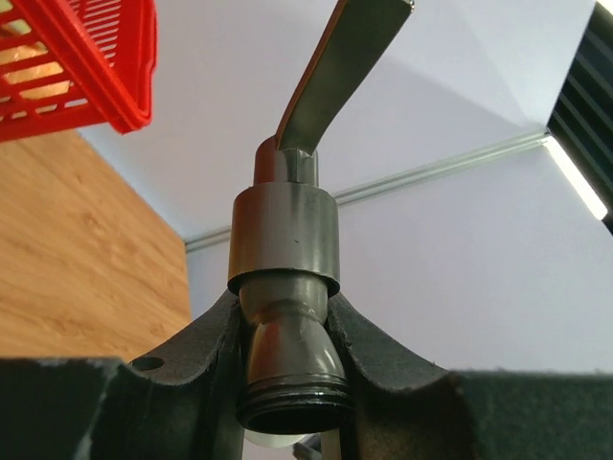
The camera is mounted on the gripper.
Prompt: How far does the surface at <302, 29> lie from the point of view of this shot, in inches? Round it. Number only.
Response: 26

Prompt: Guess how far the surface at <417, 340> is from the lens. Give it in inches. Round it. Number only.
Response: 34

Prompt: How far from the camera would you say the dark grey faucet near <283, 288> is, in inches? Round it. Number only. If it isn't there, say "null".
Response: 4

